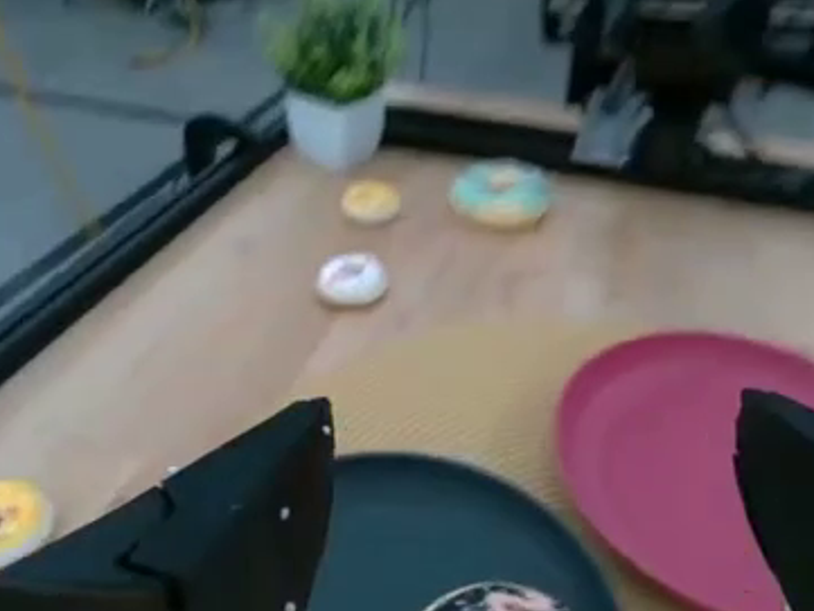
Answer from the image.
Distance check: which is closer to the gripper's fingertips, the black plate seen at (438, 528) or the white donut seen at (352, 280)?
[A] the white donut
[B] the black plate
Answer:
B
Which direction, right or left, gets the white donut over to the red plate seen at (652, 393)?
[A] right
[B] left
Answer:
A
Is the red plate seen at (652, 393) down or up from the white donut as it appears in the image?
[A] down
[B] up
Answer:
A
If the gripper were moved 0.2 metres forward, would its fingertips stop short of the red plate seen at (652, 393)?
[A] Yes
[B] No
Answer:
A
